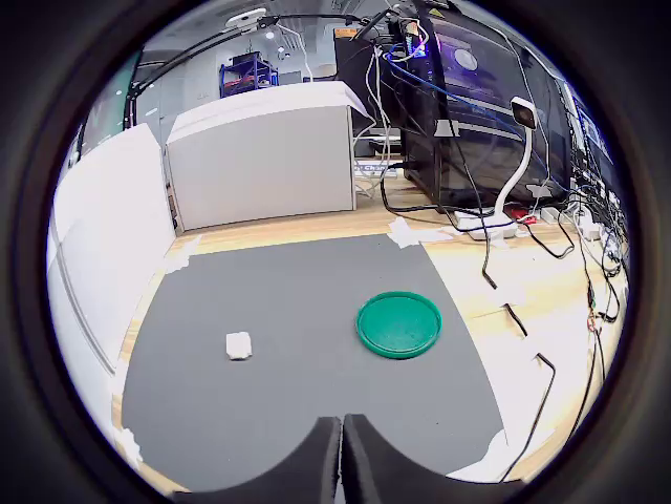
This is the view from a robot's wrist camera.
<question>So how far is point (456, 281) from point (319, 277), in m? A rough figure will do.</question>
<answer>It comes to 0.17 m.</answer>
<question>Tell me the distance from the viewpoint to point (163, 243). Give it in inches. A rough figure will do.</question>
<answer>It's roughly 17 in from the lens.</answer>
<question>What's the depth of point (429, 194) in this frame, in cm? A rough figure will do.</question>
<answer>The depth is 52 cm.</answer>
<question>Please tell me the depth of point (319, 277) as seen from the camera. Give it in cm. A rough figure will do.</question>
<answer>Point (319, 277) sits about 36 cm away.</answer>
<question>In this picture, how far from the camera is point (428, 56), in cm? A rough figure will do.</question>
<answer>That's 33 cm.</answer>
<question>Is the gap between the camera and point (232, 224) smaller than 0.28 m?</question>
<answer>Nope</answer>
